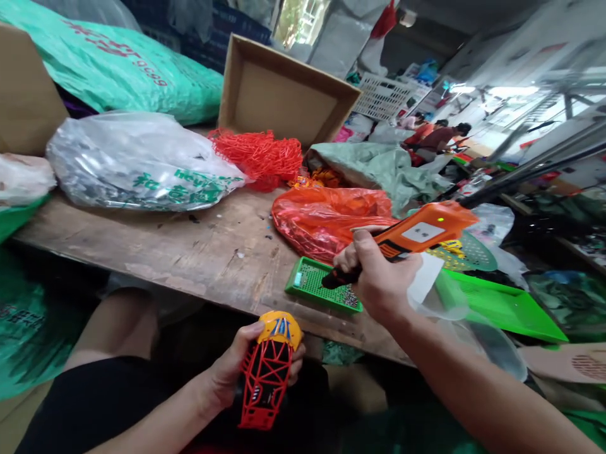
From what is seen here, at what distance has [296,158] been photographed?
56.3cm

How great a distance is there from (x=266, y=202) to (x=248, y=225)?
0.414ft

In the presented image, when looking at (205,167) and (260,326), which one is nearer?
(260,326)

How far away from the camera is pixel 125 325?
1.135 feet

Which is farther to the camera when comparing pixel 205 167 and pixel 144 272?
pixel 205 167

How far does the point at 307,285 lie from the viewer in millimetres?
368

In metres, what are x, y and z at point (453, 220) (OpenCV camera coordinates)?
(0.120, -0.007, 0.173)

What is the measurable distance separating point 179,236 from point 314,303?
0.973ft

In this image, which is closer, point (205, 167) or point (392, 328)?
point (392, 328)

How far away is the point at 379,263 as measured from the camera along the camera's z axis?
21.0 centimetres

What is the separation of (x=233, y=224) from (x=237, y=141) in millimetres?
258

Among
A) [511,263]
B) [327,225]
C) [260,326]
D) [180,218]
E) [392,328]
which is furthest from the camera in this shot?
[511,263]

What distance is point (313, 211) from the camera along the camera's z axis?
16.49 inches

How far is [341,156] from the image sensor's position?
23.50 inches

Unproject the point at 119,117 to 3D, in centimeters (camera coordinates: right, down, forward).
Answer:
(-31.7, -25.2, 31.7)

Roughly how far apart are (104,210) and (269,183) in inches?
14.44

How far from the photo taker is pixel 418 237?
0.191 m

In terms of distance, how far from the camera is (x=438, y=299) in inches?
20.23

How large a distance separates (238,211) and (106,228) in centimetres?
24.4

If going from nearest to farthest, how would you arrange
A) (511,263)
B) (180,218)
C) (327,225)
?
1. (180,218)
2. (327,225)
3. (511,263)

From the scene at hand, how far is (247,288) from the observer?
329 mm

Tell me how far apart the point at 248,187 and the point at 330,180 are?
1.007ft

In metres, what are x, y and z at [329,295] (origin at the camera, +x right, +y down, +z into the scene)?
(0.046, 0.165, 0.369)
